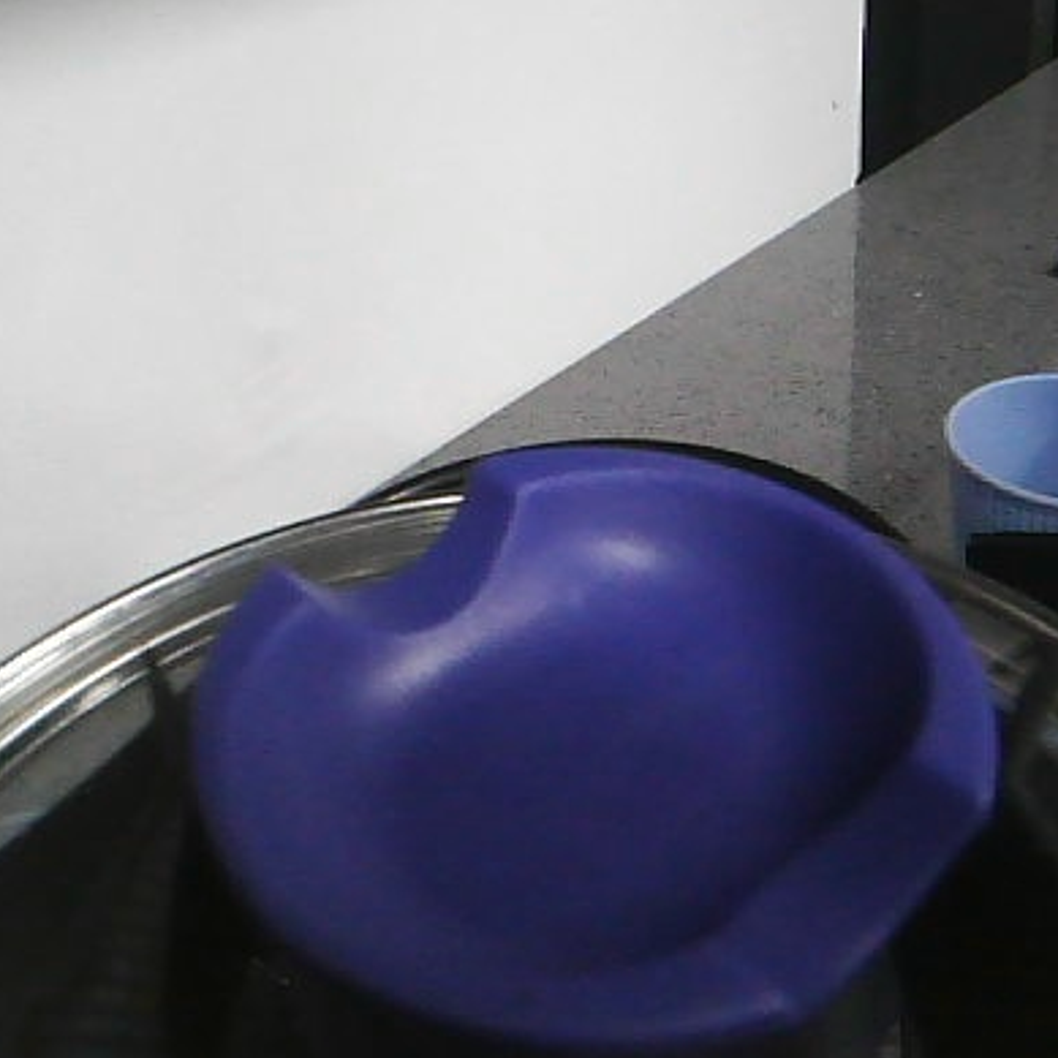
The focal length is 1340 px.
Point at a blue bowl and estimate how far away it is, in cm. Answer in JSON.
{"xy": [605, 781], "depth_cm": 9.7}
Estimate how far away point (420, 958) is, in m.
0.079
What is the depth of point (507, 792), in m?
0.096
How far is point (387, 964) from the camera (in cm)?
7.9
